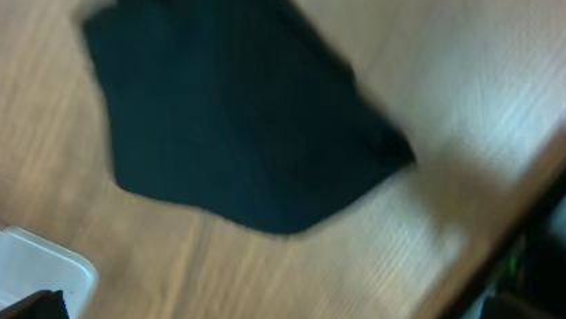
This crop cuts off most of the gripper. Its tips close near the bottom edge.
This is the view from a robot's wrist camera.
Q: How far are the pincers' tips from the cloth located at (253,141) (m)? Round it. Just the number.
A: 0.21
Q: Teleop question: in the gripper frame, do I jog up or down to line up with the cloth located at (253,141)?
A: down
